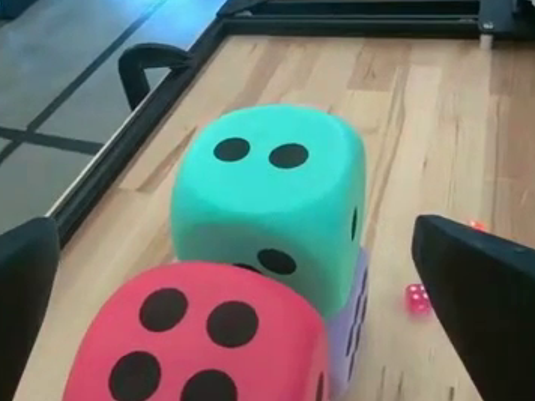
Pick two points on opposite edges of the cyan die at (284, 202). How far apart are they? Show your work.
True span ≈ 8.9 cm
Opposite edges: (180, 173), (362, 225)
Apparent span = √((362 − 180)² + (225 − 173)²) = 189 px
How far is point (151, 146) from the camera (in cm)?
51.5
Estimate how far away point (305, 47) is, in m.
0.59
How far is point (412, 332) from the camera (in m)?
0.31
